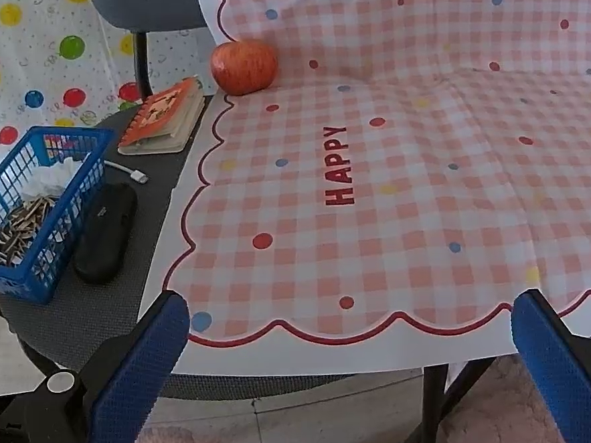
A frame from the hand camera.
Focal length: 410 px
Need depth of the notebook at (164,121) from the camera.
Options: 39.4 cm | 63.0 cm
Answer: 39.4 cm
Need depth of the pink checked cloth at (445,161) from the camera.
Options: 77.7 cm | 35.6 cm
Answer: 35.6 cm
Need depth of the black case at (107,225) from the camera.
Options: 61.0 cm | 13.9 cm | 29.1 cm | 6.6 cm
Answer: 29.1 cm
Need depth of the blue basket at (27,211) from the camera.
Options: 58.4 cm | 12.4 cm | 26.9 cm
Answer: 26.9 cm
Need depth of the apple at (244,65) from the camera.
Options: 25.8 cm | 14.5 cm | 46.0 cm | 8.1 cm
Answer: 46.0 cm
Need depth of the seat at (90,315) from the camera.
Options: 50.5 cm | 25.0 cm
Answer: 25.0 cm
